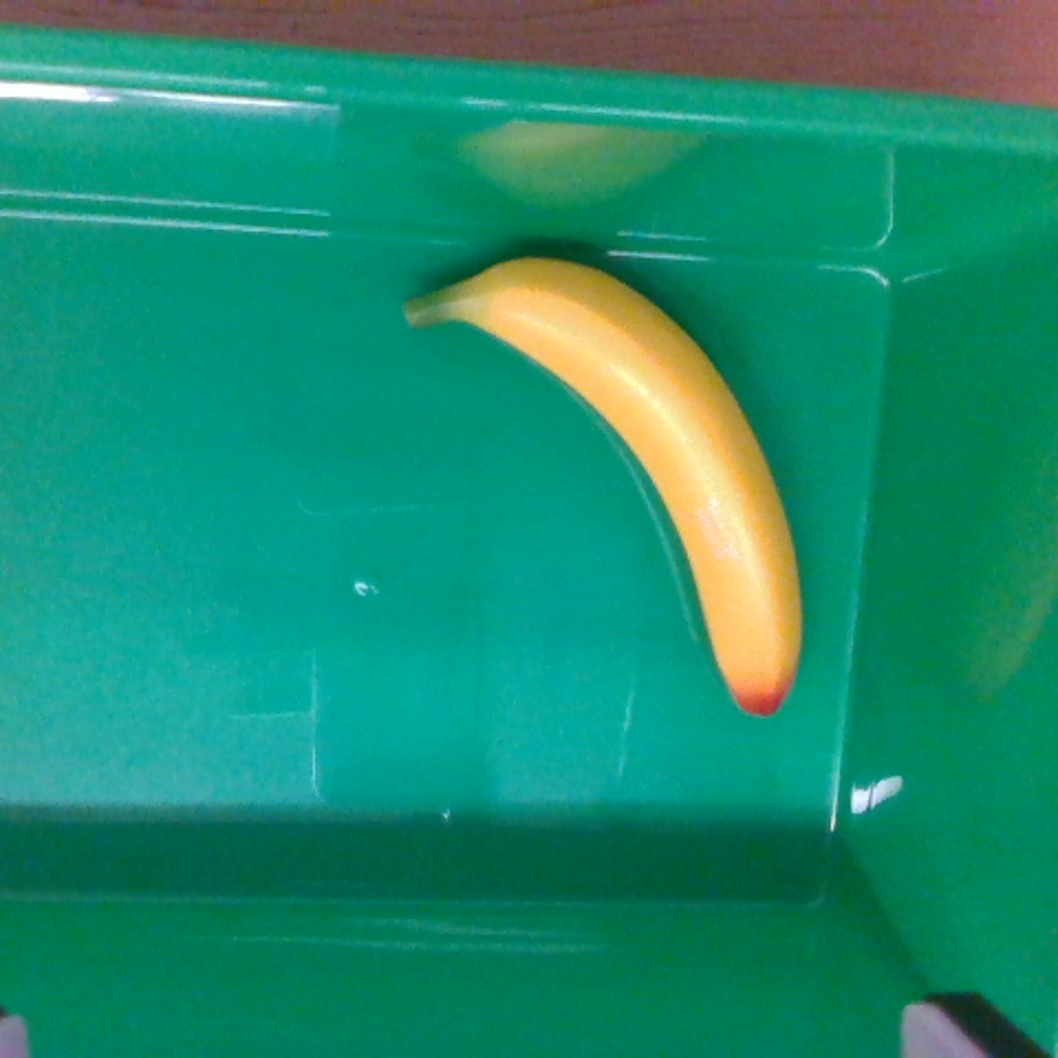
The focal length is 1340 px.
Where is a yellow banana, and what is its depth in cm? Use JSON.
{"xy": [668, 452], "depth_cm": 42.4}
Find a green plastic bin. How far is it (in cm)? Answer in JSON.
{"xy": [91, 552], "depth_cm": 45.0}
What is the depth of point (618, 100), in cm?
31.0
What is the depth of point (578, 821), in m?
0.480
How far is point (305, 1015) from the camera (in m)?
0.426
